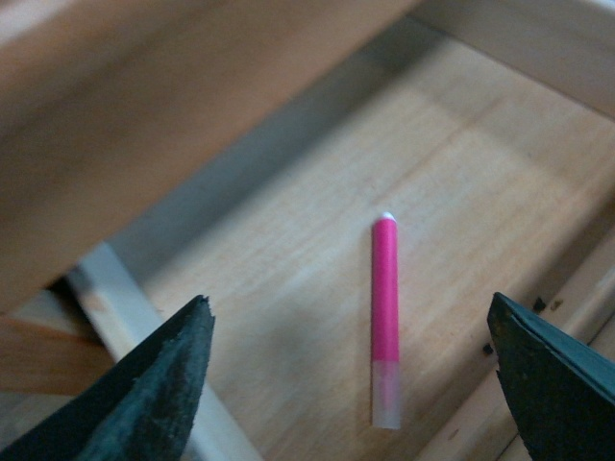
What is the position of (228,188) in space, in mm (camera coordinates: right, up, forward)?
(-62, 37, 300)

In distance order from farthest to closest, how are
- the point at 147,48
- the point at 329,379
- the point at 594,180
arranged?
the point at 594,180 > the point at 329,379 > the point at 147,48

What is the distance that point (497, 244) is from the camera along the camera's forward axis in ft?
0.837

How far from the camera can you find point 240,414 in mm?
228

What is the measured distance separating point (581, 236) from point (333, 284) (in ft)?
0.546

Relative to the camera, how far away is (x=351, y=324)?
244 millimetres

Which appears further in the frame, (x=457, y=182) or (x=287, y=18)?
(x=457, y=182)

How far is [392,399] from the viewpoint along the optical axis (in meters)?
0.218

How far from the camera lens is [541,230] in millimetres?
256

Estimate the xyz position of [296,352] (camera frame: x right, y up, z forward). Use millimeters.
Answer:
(-7, -73, 240)

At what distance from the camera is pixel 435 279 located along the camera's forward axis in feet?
0.820

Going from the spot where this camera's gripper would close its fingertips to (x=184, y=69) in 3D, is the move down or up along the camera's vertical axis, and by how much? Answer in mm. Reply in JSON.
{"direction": "up", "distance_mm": 76}

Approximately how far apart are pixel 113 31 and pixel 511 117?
0.293m

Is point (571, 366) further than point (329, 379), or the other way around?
point (329, 379)

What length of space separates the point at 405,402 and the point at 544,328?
0.517 feet

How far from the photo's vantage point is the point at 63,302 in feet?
0.651

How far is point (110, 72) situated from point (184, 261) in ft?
0.603

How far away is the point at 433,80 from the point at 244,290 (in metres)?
0.235

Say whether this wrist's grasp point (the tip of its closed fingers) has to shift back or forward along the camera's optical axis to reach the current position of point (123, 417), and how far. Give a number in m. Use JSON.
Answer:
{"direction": "back", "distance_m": 0.037}

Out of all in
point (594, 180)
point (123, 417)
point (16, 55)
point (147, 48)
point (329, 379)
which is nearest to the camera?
point (123, 417)

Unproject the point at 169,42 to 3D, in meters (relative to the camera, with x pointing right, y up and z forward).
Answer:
(-0.041, 0.057, 0.113)

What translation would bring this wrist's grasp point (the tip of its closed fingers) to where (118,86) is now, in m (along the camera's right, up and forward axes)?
(-0.065, 0.065, 0.011)

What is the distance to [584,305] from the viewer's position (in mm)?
163

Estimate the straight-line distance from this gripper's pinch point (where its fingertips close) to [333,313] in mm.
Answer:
150

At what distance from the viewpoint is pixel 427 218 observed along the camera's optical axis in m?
0.270

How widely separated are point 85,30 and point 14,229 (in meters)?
0.072

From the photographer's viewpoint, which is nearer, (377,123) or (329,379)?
(329,379)
